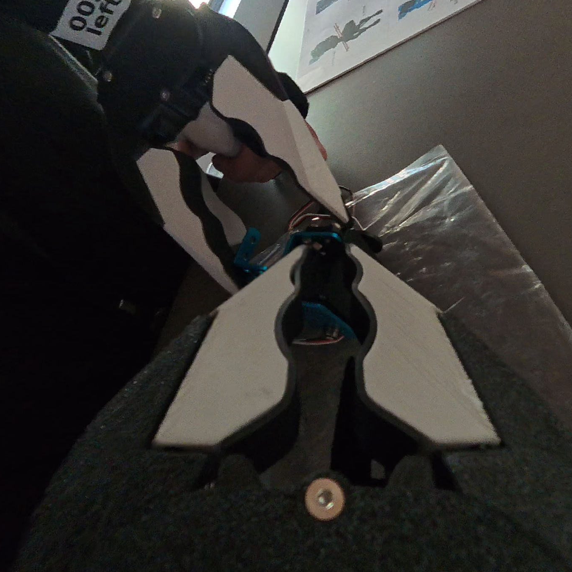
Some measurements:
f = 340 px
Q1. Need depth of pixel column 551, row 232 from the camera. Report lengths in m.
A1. 0.141 m

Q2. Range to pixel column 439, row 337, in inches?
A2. 3.2 in

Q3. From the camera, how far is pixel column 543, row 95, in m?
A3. 0.168 m

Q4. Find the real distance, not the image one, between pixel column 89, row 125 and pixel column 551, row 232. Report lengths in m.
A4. 0.302 m

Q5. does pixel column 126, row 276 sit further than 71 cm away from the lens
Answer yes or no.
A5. No

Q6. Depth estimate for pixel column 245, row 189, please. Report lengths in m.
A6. 0.322 m

